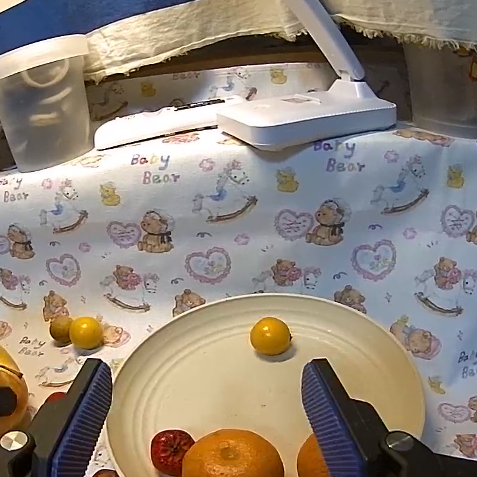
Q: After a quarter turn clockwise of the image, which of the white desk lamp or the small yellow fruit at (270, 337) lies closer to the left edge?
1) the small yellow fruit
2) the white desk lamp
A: 1)
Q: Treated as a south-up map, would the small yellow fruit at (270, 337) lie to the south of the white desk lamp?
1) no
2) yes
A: 1)
